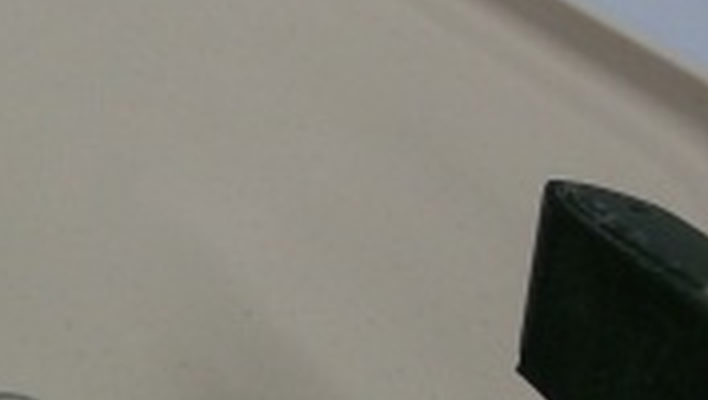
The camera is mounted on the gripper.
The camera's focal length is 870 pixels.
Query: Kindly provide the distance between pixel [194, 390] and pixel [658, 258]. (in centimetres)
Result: 10.9
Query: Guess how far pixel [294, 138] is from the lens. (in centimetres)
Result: 21.5
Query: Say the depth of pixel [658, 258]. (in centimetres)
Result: 8.8
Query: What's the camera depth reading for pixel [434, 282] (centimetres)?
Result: 19.3
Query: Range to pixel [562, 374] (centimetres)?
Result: 10.1
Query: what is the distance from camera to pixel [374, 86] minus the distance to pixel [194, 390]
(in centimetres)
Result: 5.4
